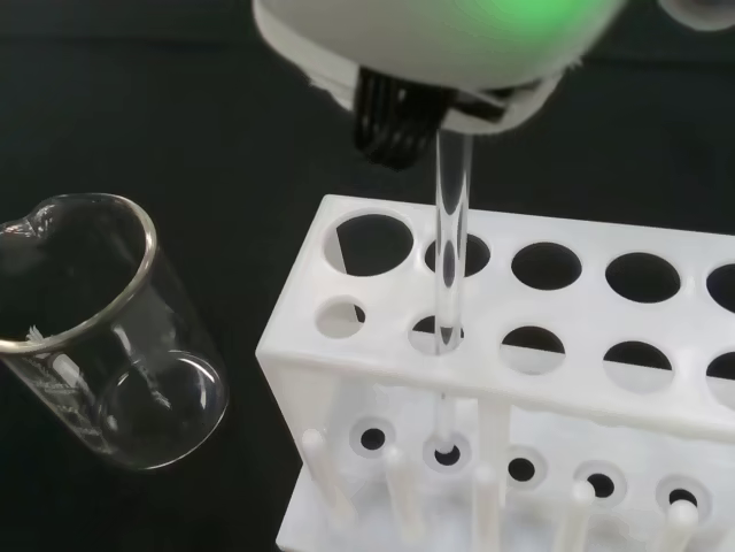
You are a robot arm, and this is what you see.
### Tell me which of the black cloth @ [173, 102] and the white test tube rack @ [504, 380] is more distant from the lens.
The black cloth.

### In terms of depth, which comes first from the camera: point [149, 520] or point [213, 271]?
Point [149, 520].

### Is distance camera to point [107, 428] smaller than 60cm?
Yes.

### From this vantage point, how far off is point [4, 62]?
Approximately 50.7cm.

### What's the length of the vector from the black cloth @ [173, 102] to the white test tube rack @ [504, 380]?
Approximately 33.5cm.

### Distance of point [164, 342] from the lens?
Approximately 25.2cm.

### What's the depth to point [657, 291]?
Approximately 31.5cm.

